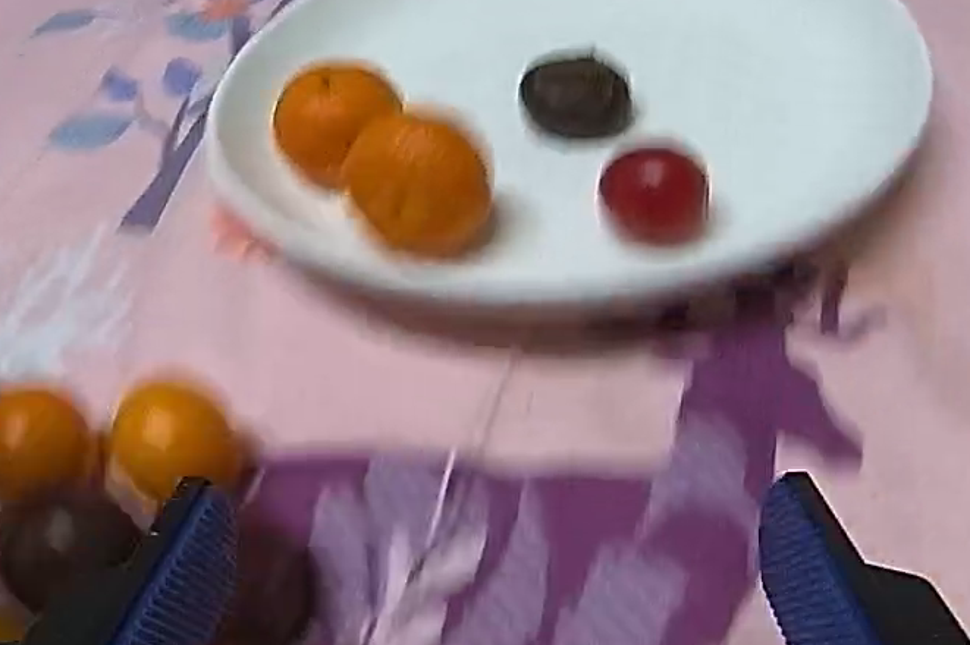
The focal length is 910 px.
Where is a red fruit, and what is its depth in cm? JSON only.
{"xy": [653, 192], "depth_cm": 24.5}
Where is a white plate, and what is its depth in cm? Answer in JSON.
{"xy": [768, 53], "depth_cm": 33.1}
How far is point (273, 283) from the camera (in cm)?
28.4
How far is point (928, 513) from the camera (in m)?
0.19
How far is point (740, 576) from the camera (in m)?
0.19
